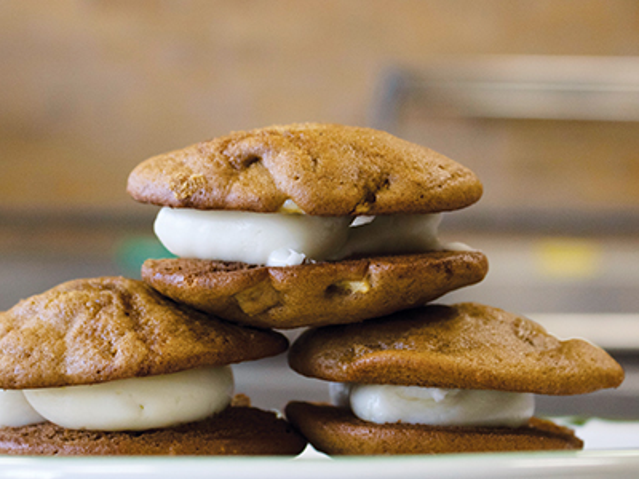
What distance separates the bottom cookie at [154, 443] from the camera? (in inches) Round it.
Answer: approximately 10 in
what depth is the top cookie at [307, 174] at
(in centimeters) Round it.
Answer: approximately 24 cm
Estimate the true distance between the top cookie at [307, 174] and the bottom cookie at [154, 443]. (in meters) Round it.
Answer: approximately 0.07 m
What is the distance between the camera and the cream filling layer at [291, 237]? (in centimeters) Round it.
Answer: approximately 25 cm
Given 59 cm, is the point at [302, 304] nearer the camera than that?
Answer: yep
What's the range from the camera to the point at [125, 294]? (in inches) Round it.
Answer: approximately 10 in
